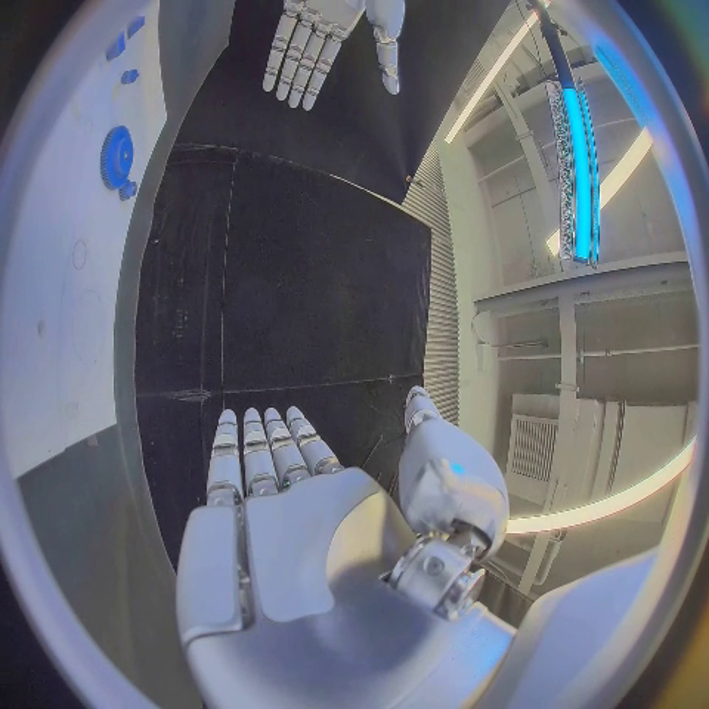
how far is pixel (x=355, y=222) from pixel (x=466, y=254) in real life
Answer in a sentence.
The Euclidean distance from pixel (x=466, y=254) to pixel (x=355, y=222) measures 1233 millimetres.

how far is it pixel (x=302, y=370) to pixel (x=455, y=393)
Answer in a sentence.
The vector from pixel (x=302, y=370) to pixel (x=455, y=393) has a length of 1171 millimetres.

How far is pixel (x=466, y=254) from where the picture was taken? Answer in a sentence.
The estimated depth of pixel (x=466, y=254) from the camera is 1533 millimetres.

